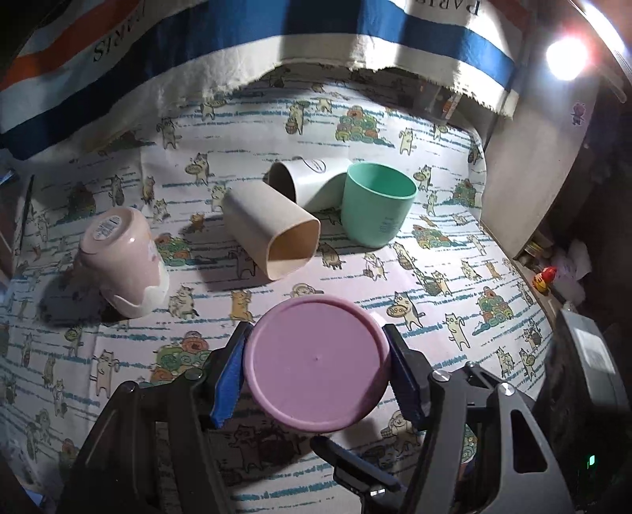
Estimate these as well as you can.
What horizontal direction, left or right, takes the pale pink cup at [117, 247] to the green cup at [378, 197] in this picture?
Right.
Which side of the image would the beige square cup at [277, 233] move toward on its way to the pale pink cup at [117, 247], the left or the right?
Left.
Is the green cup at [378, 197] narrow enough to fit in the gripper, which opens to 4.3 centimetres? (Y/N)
N.
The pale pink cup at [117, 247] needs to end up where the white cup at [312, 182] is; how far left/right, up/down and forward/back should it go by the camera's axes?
Right: 16.1 centimetres, up: 8.7 centimetres, forward: 13.7 centimetres.
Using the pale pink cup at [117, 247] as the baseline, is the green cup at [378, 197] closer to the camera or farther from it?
Farther.
